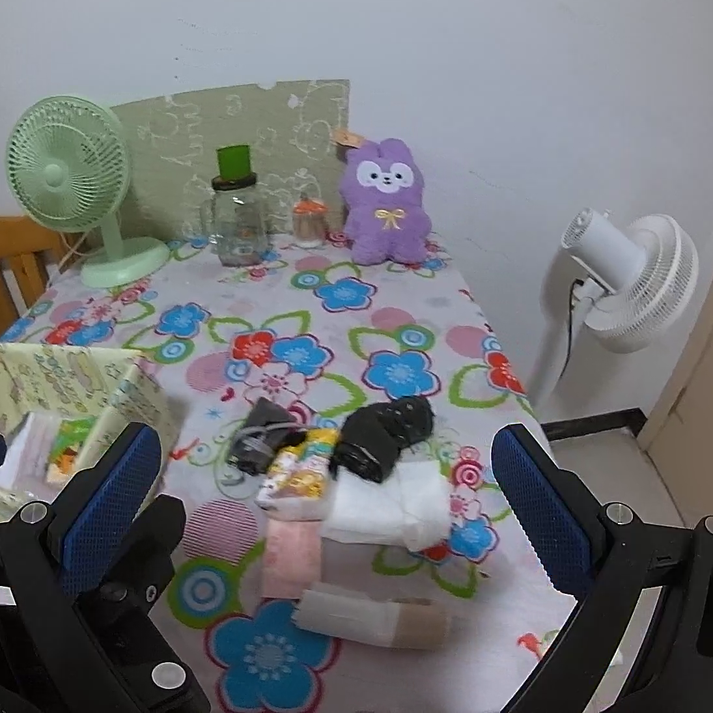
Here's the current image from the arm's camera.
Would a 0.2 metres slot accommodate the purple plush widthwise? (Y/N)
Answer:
Y
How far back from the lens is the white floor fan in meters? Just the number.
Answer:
0.543
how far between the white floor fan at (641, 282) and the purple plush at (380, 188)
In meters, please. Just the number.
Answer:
0.492
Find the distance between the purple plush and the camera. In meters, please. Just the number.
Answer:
0.594
